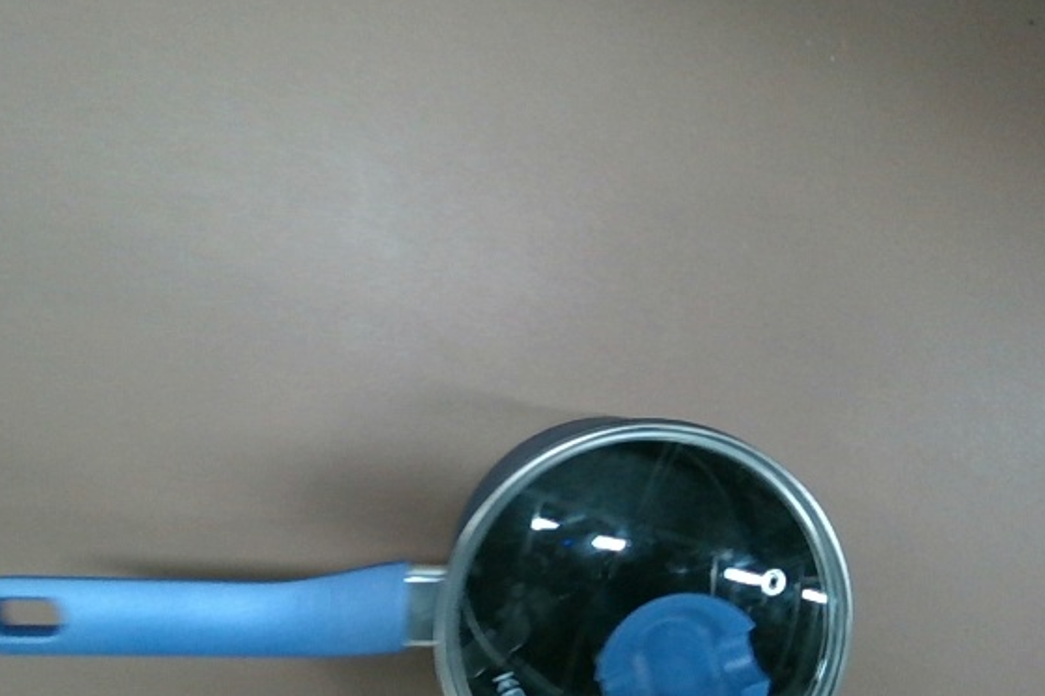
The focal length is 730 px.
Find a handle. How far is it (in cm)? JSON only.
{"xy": [342, 614], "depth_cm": 28.7}
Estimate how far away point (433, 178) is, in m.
0.345
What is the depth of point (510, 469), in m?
0.279
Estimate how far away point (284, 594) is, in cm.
28.2
